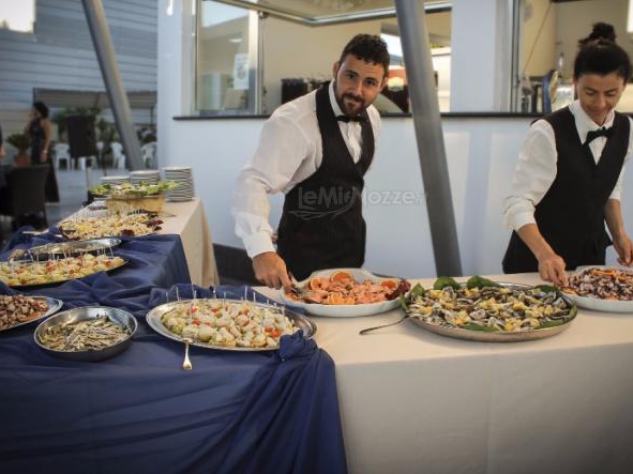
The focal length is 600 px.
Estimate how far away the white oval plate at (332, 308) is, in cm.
156.5
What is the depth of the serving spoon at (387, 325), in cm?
150.1
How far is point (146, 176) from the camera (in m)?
4.012
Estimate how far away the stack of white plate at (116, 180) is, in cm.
387.1
